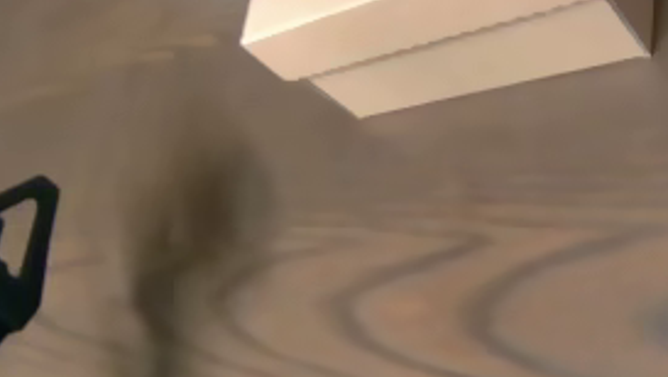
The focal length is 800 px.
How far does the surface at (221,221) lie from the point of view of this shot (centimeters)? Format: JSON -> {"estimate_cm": 57.8}
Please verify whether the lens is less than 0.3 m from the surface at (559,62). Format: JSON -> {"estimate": false}
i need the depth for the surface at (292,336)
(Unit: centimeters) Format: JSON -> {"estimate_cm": 48.6}
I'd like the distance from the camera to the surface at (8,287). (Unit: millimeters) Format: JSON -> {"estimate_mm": 415}
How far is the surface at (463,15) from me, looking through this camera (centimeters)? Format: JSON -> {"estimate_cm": 38.5}
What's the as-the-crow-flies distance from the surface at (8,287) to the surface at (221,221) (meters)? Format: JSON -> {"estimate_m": 0.186}
